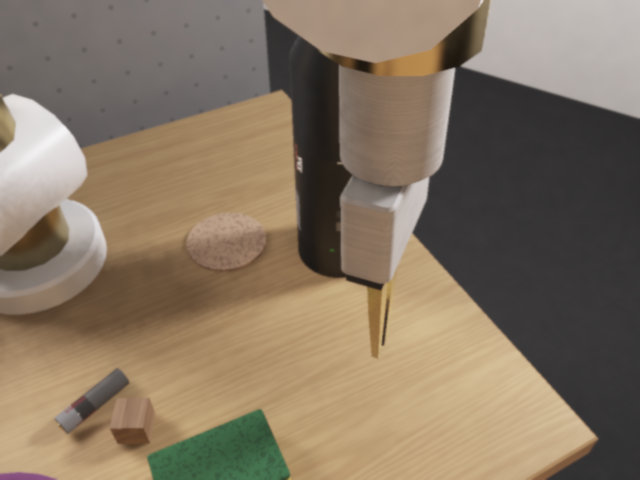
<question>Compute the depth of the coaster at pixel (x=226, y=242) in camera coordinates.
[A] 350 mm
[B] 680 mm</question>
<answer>[B] 680 mm</answer>
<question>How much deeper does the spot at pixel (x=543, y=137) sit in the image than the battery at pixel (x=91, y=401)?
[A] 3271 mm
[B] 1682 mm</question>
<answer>[B] 1682 mm</answer>
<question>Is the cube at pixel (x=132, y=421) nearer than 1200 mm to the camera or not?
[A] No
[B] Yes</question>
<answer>[B] Yes</answer>
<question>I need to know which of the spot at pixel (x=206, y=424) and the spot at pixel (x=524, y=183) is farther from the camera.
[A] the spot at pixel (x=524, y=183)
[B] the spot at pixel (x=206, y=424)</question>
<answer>[A] the spot at pixel (x=524, y=183)</answer>
